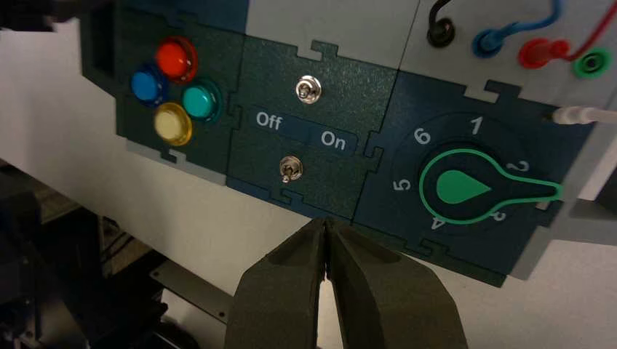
* **camera-nearest of the surface at <178, 194> and the surface at <498, 311>:** The surface at <498, 311>.
* **camera-nearest of the surface at <316, 176> and the surface at <204, 317>:** The surface at <316, 176>.
* **range to the surface at <212, 75>:** 21.6 centimeters.
* **point-to-point distance the surface at <498, 311>–the surface at <178, 194>:** 33.8 centimeters.
* **depth at the surface at <281, 182>:** 22.3 centimeters.
* **the surface at <204, 317> ↔ the surface at <301, 115> distance:** 47.2 centimeters.
